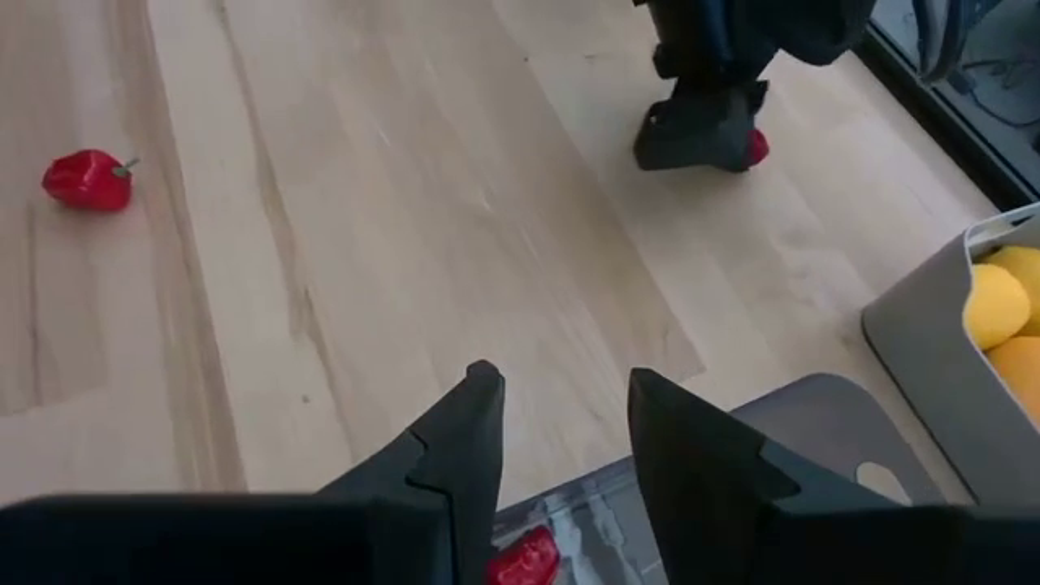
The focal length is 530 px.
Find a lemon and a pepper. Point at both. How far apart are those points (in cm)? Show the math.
Lemon: at (998, 299), depth ≈ 28.3 cm
Pepper: at (88, 179), depth ≈ 26.1 cm
Difference across the image ≈ 47.7 cm
Depth difference = 28.3 − 26.1 = 2.2 cm
Total distance = √(difference across the image² + depth difference²) = √(47.7² + 2.2²) = 47.8 cm
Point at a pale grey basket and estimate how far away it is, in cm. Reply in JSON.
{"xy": [980, 424], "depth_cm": 26.6}
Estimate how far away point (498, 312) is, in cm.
28.7
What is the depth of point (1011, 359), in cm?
27.3
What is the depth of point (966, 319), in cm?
26.1
